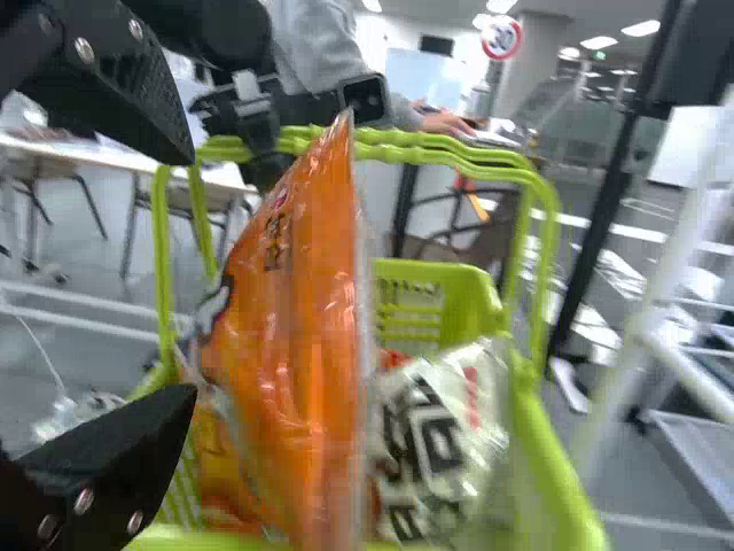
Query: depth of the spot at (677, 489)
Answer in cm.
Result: 147
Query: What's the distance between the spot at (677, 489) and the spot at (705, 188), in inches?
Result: 65
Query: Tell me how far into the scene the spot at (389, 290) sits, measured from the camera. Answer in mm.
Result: 547
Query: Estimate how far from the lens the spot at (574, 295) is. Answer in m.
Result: 2.03
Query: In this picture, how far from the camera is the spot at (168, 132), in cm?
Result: 14
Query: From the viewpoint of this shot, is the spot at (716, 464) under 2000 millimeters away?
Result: yep
